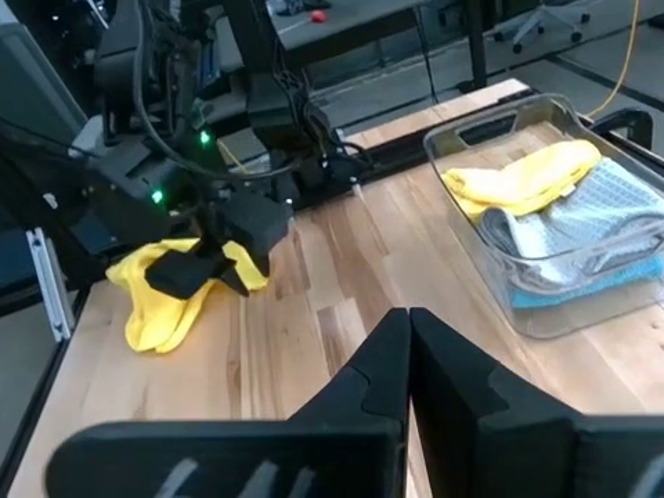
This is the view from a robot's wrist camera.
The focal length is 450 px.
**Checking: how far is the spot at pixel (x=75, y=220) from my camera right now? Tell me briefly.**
I'd estimate 65.2 centimetres.

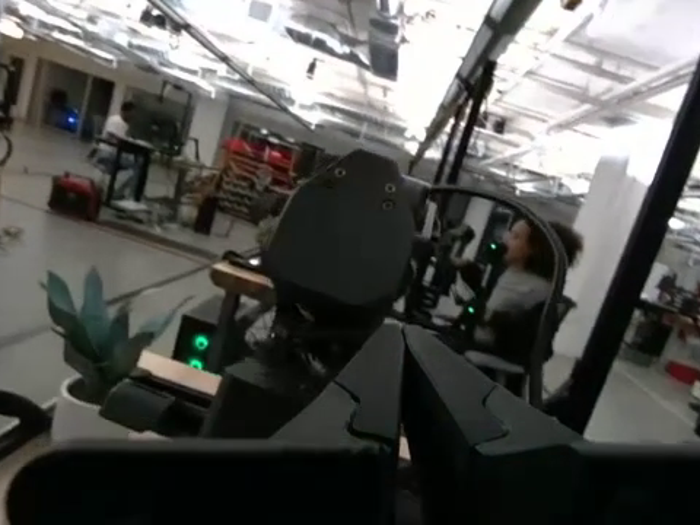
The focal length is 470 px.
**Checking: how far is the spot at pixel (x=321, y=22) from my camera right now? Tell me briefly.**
I'd estimate 500.0 centimetres.

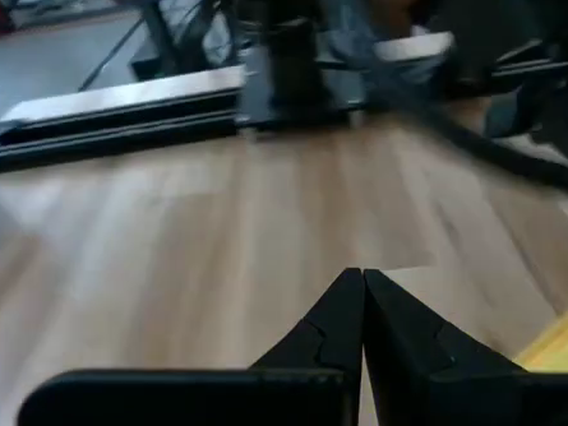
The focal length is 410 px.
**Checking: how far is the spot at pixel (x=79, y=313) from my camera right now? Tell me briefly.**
I'd estimate 29.7 centimetres.

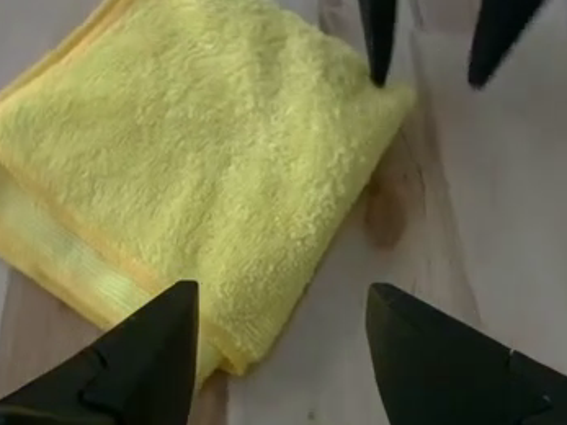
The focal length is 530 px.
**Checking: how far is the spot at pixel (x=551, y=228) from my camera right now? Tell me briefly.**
I'd estimate 23.7 centimetres.

